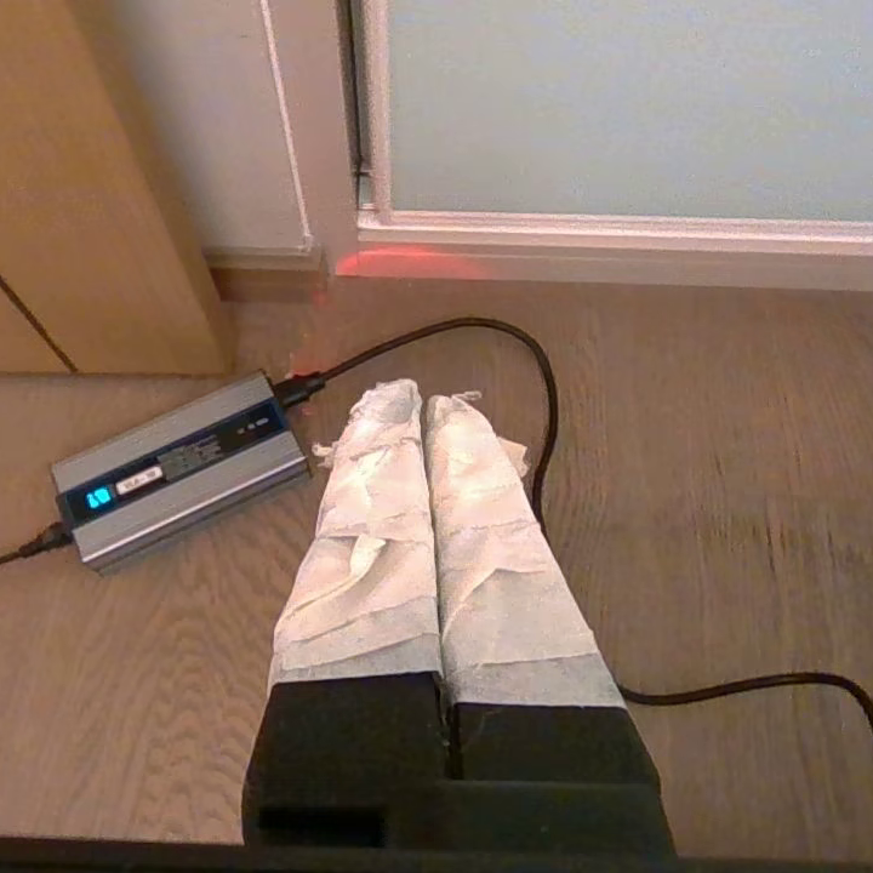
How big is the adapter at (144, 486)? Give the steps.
Actual size ≈ 22.8 cm
Opposite edges: (64, 522), (288, 422)
Size in the image = √((288 - 64)² + (522 - 422)²) = 245 px
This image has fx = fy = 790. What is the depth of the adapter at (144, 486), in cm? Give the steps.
Depth = focal length × actual size / size in the image = 790 × 22.8 / 245 = 73.5 cm
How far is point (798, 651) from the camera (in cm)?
70.0
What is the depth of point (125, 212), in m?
0.58
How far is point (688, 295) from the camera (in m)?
0.84
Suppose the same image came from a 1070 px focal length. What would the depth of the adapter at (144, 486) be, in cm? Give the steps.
Depth = focal length × actual size / size in the image = 1070 × 22.8 / 245 = 99.6 cm
